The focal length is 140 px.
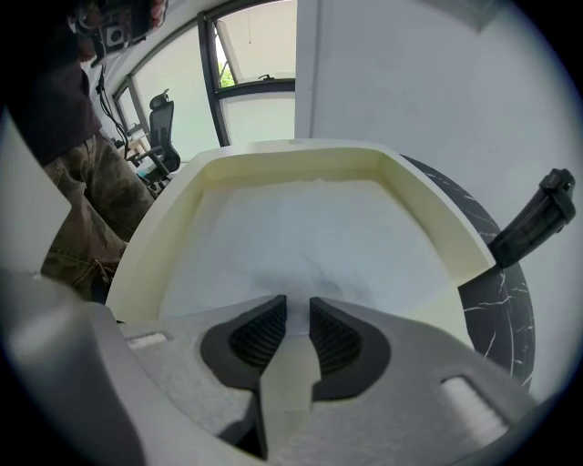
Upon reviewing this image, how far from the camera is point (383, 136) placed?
2.315ft

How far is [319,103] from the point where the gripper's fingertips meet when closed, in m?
1.07

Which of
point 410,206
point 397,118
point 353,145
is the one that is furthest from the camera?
point 397,118

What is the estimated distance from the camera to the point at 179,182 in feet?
0.41

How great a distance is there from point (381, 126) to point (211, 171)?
1030mm

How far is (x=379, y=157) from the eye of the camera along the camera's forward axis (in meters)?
0.17

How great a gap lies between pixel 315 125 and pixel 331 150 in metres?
0.92

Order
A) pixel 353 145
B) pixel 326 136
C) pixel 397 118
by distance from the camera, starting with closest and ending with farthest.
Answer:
pixel 353 145, pixel 397 118, pixel 326 136

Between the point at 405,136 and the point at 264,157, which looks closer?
the point at 264,157

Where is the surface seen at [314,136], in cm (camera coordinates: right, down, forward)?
(16.4, -67.6, 89.0)

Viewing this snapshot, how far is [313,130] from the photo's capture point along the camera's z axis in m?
0.85

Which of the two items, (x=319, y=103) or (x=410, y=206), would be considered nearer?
(x=410, y=206)

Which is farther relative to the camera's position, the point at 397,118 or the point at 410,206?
the point at 397,118

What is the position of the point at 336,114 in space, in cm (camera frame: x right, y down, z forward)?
(28.8, -75.0, 71.8)

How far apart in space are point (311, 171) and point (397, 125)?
3.144 feet

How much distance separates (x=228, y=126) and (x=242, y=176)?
1.73 m

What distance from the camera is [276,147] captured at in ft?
0.55

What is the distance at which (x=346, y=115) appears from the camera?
0.70 m

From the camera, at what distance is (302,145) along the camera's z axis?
0.562 feet

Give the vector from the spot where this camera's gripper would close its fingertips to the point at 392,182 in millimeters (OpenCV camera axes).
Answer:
(150, -120, 59)

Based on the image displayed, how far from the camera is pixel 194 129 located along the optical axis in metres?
1.36

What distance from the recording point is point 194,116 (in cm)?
120.8

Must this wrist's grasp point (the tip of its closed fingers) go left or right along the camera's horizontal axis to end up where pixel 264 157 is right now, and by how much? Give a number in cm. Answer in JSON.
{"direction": "left", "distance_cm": 2.9}

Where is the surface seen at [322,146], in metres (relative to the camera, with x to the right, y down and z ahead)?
(0.041, -0.112, 0.167)

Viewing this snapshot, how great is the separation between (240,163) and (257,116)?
4.849 feet

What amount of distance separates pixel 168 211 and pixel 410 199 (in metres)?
0.27
